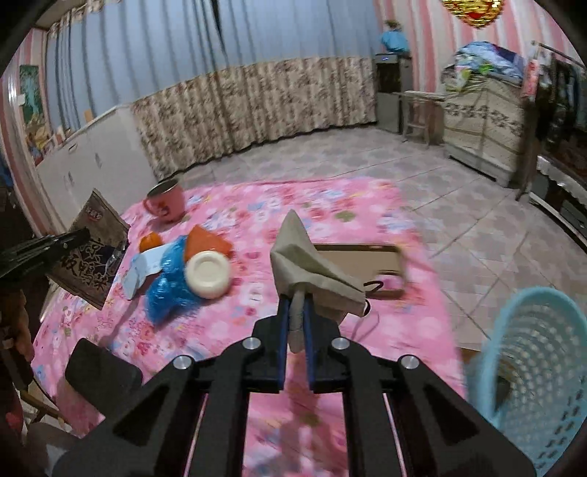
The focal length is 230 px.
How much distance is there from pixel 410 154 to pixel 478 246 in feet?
3.996

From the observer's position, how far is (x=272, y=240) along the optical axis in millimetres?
325

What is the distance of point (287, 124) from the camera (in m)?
2.300

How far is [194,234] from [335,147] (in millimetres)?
1986

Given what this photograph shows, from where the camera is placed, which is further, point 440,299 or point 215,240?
point 215,240

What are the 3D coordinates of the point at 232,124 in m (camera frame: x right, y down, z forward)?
(-0.632, -1.183, 2.025)

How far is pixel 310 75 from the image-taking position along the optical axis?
2013 mm

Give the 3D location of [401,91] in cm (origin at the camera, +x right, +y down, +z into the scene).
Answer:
(119.6, -166.7, 191.8)

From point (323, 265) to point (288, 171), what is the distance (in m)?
1.639

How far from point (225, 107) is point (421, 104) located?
6.848 ft

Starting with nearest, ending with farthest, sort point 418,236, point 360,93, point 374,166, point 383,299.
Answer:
point 383,299 → point 418,236 → point 374,166 → point 360,93

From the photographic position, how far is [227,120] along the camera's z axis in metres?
1.989

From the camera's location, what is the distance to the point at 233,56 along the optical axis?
1612 millimetres

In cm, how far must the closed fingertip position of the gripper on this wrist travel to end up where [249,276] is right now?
15.9

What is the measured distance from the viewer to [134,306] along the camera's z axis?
0.834 ft

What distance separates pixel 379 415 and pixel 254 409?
0.153m

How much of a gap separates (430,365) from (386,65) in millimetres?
2881

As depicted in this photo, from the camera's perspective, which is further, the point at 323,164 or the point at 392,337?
the point at 323,164

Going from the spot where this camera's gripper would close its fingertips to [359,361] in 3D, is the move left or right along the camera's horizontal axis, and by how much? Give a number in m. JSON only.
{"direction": "right", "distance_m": 0.021}

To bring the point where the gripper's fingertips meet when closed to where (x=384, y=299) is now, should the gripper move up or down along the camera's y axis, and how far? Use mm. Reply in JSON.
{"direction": "down", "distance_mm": 27}

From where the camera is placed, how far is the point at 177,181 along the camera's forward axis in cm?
41.0

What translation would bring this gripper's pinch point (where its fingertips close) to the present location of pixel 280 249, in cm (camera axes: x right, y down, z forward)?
(-0.8, -3.2, -0.9)

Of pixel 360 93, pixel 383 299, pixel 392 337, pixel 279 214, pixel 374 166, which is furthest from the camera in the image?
pixel 360 93

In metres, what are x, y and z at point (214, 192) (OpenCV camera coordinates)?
(-0.178, -0.108, 0.473)

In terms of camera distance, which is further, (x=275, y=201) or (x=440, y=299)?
(x=275, y=201)

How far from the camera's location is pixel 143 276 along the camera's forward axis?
26.9 cm

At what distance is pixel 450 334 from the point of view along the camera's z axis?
0.175m
